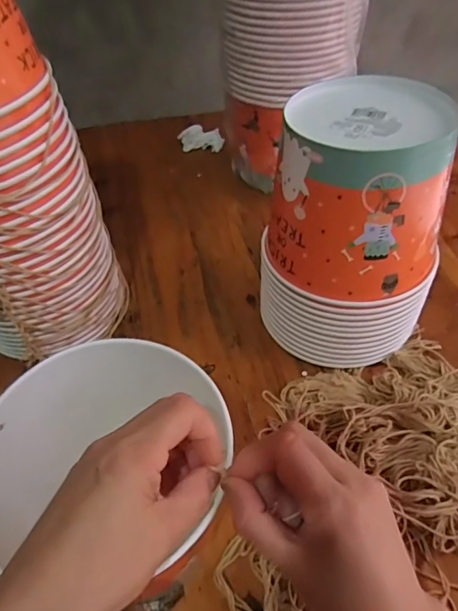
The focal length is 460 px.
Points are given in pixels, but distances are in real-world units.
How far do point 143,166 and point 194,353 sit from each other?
380 millimetres

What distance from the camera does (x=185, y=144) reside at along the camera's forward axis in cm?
76.8

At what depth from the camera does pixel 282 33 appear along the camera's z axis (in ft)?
1.70

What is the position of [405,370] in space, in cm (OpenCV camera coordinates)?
(17.2, 6.4, 45.9)

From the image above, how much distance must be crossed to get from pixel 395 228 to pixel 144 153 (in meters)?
0.52

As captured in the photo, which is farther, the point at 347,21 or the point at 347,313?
the point at 347,21

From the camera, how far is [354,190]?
0.35 metres

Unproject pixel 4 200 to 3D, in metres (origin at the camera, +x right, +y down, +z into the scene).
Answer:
(-0.176, -0.082, 0.356)

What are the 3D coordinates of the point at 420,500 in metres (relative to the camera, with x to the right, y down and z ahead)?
(0.144, 0.147, 0.353)

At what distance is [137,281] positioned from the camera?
56.8 cm

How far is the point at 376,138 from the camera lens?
35.7cm

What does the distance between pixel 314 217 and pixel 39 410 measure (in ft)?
0.83

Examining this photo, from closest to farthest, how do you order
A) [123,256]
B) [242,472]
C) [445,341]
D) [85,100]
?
[242,472], [445,341], [123,256], [85,100]

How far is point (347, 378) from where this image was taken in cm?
45.6

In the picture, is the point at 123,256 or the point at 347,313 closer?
the point at 347,313

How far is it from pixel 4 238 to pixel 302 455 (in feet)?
0.95

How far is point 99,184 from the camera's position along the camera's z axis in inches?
28.04

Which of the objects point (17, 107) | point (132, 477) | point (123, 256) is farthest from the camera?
point (123, 256)

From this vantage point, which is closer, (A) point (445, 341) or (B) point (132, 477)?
(B) point (132, 477)

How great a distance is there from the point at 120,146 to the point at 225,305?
16.19 inches

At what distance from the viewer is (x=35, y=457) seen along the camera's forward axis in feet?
0.99

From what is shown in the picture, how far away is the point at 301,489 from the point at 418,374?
0.27m

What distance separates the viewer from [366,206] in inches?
13.78
